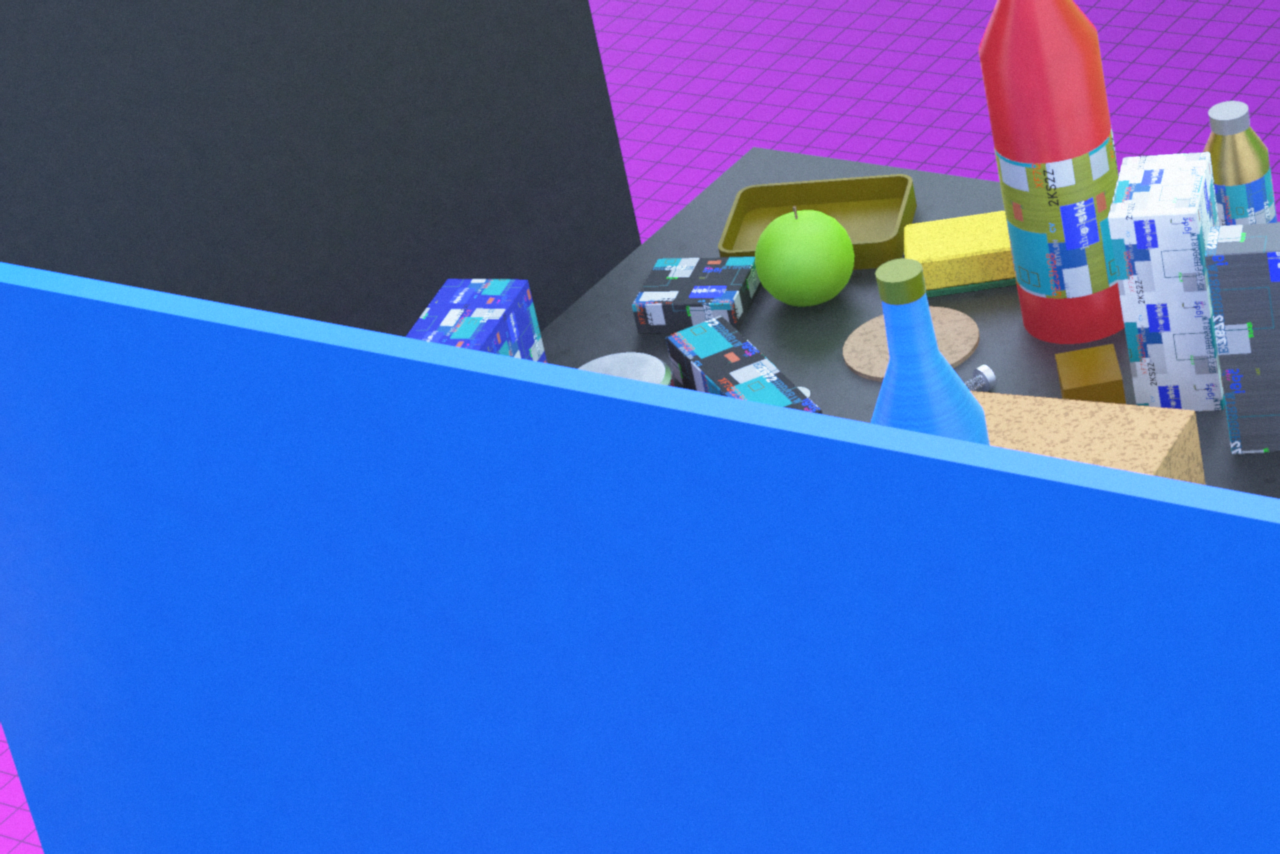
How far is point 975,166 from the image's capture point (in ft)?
16.982

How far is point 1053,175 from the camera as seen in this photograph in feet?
9.898

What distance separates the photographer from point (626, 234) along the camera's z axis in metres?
3.606

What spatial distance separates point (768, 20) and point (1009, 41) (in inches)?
106.09

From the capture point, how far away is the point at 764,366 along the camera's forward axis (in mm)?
3077

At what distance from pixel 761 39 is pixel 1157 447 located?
2879mm

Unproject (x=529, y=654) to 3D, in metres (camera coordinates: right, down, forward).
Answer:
(-0.066, 0.137, 2.469)

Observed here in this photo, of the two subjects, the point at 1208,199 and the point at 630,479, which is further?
the point at 1208,199

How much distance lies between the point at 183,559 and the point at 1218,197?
3.004ft

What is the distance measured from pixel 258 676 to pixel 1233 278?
2.409 feet

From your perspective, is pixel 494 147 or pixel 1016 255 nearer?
pixel 1016 255

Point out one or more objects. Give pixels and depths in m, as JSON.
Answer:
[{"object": "sponge", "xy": [962, 253], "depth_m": 3.172}]

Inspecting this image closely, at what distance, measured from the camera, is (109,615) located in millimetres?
2699

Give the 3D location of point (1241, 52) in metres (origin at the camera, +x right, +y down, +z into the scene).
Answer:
(0.777, -0.484, 5.304)

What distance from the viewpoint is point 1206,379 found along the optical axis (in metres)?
2.958

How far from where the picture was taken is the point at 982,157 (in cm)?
519.3

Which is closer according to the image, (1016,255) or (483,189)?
(1016,255)

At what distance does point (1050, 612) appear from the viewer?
7.205 ft
